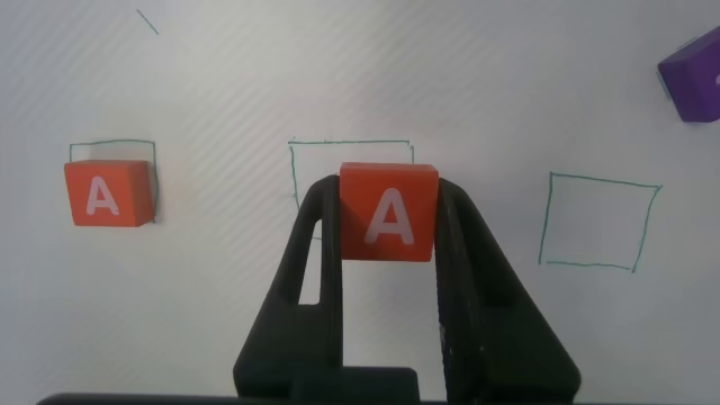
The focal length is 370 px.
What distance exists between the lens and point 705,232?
0.577ft

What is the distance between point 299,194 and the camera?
0.177 m

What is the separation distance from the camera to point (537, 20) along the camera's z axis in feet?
0.508

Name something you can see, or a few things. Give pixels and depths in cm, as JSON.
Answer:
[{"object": "purple block", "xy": [692, 77], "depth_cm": 14.7}, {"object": "empty green square", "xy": [351, 146], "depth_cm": 17.1}]

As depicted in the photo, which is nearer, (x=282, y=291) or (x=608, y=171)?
(x=282, y=291)

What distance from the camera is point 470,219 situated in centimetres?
10.3

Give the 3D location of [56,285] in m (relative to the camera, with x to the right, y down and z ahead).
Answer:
(-0.161, 0.042, 0.194)

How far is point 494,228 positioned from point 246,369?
0.473 ft

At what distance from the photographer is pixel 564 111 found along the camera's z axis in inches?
6.45

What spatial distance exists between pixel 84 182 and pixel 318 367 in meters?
0.157

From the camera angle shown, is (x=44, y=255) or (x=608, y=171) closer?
(x=608, y=171)

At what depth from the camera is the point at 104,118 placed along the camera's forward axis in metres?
0.171

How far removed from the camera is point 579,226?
0.177m

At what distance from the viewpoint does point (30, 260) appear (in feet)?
0.626

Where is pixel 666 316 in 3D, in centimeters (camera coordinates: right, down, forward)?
(16.1, 5.7, 18.8)

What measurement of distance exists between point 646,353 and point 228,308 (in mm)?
225

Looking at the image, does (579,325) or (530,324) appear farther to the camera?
(579,325)

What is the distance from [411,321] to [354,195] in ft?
0.350
